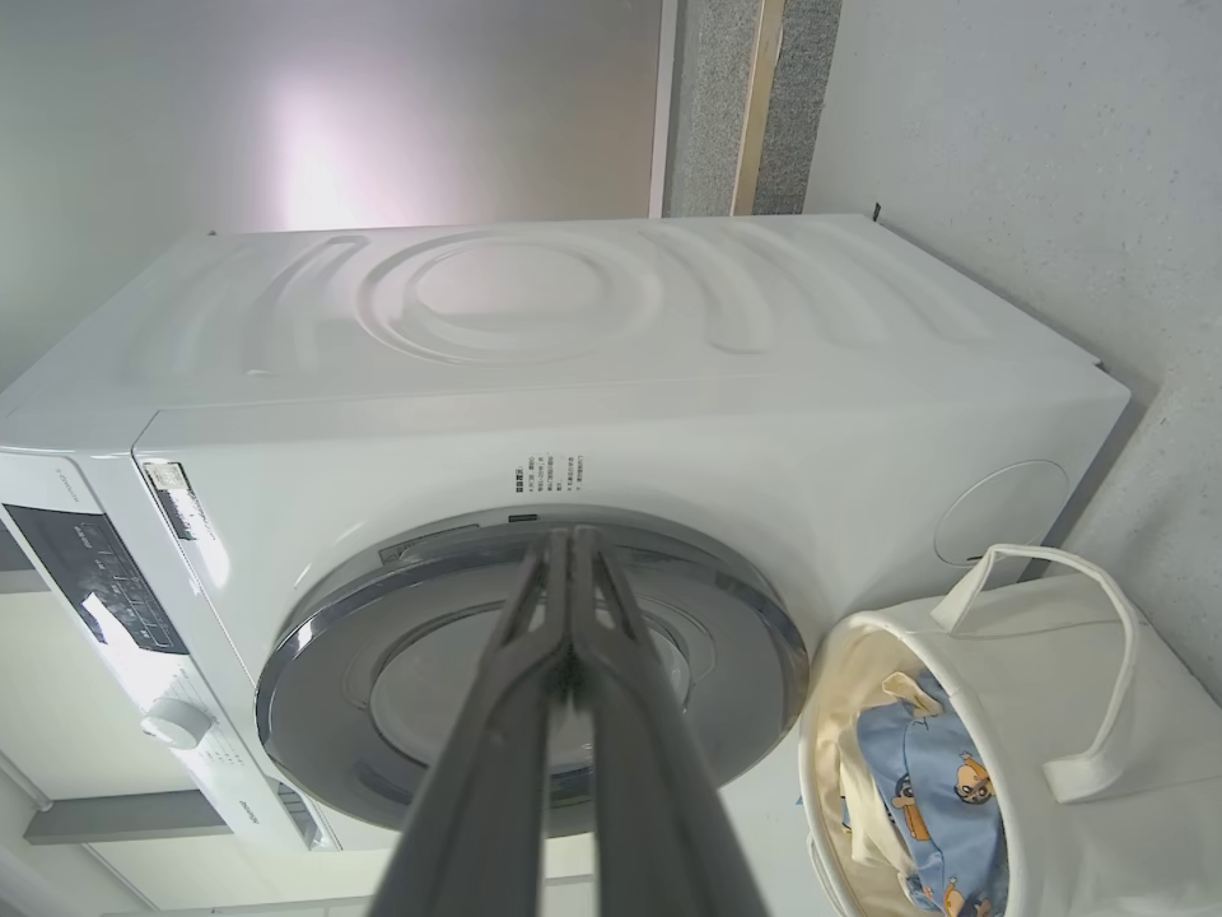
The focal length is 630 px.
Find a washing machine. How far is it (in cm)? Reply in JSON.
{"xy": [279, 462], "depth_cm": 40.8}
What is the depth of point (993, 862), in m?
0.406
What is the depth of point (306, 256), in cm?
65.5
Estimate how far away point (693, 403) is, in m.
0.436
